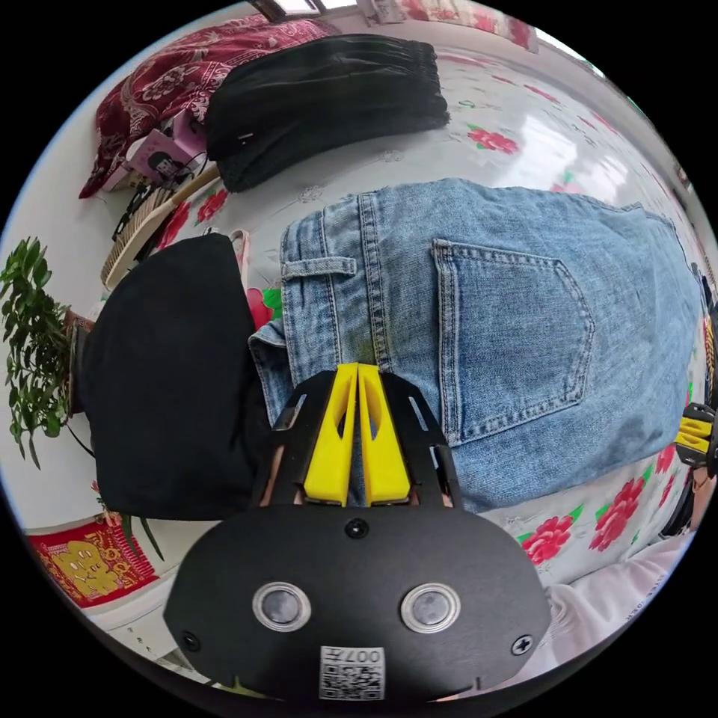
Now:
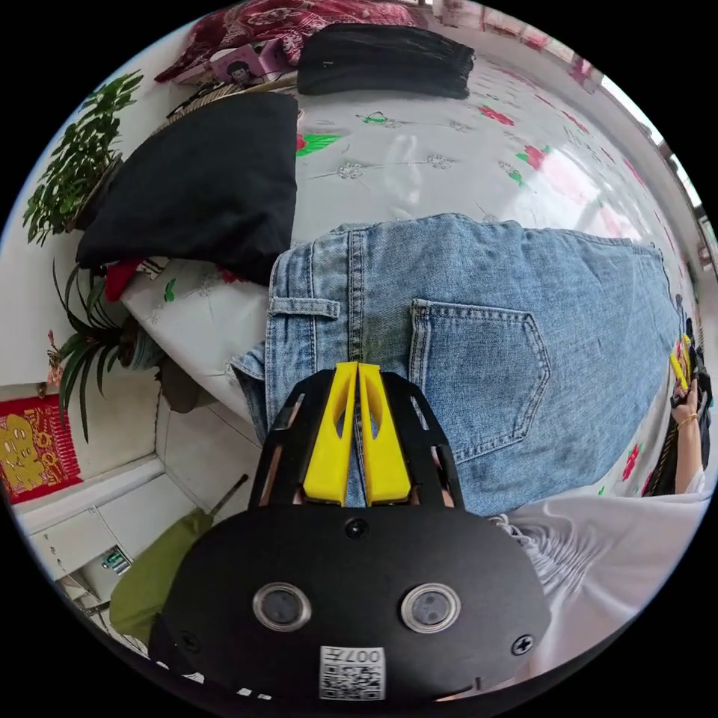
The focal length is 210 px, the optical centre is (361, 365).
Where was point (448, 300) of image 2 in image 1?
moved
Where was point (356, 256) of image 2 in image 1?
moved
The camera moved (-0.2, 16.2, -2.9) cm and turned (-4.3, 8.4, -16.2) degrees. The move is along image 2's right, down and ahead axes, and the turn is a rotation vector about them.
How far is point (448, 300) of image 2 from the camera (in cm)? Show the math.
In image 1: it moved, so can't triangulate
Depth ~ 14.7 cm
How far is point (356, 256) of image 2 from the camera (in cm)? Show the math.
In image 1: it moved, so can't triangulate
Depth ~ 15.9 cm
